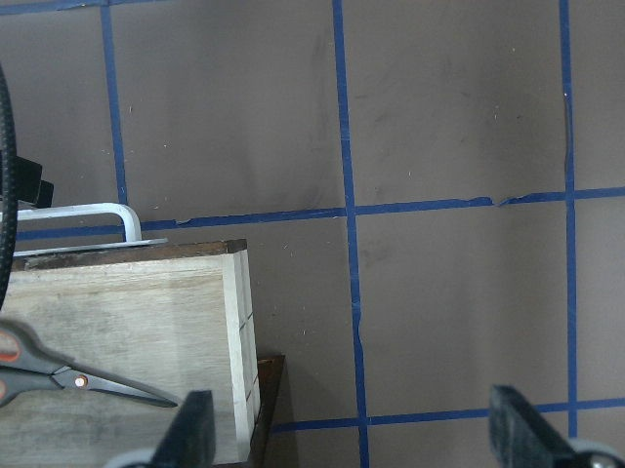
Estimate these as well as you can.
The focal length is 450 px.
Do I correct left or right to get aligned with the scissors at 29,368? Left
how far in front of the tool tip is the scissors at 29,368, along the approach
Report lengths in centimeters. 19.7cm
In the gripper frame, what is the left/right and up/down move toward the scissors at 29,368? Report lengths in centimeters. 24.5cm left; 7.1cm down
